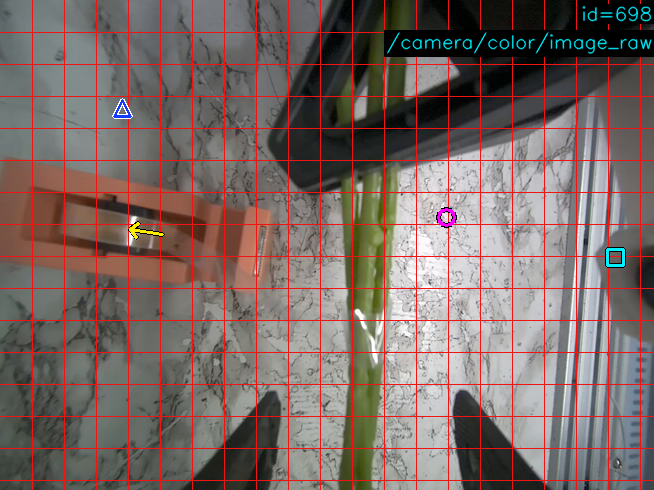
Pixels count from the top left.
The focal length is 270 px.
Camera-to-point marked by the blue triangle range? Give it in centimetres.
~19.4 cm
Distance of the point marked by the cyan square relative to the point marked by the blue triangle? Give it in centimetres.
~25.8 cm
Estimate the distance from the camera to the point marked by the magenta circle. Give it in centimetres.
~22.7 cm
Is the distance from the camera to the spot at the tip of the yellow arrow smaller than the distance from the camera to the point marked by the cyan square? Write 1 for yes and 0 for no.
0
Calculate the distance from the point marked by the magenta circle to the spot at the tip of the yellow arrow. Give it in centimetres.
~21.3 cm
